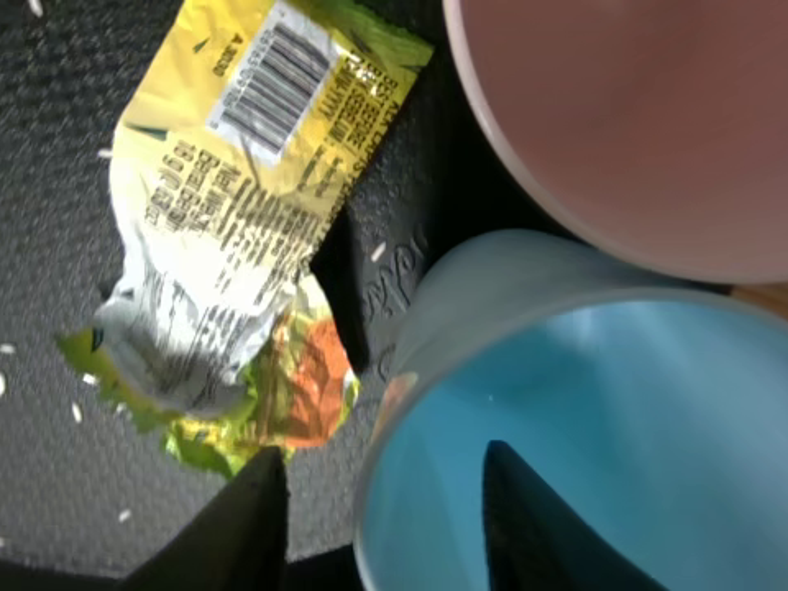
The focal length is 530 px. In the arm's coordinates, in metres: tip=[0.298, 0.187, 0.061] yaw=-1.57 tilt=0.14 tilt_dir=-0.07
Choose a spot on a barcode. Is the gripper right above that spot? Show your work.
Barcode: at (266, 109)
Going straight down, the gripper lands at: (383, 488)
Gap right in the picture ≈ -0.026 m
Gap up in the picture ≈ 0.066 m
Picture right, in the arm's axes = (cos(yaw), sin(yaw)) = (cos(-1.57), sin(-1.57)) = (0.001, -1.000)
Picture up, in the arm's axes = (-sin(yaw), cos(yaw)) = (1.000, 0.001)
Move = gap right * picture right + gap up * picture up = -0.026 * (0.001, -1.000) + 0.066 * (1.000, 0.001) = (0.066, 0.026) m
Target = tip + move = (0.298, 0.187) + (0.066, 0.026) = (0.364, 0.213) m
Distance to move = sqrt(0.066^2 + 0.026^2) = 0.071 m
Lined up (within 0.02 m)? 0.071 >= 0.02, so no
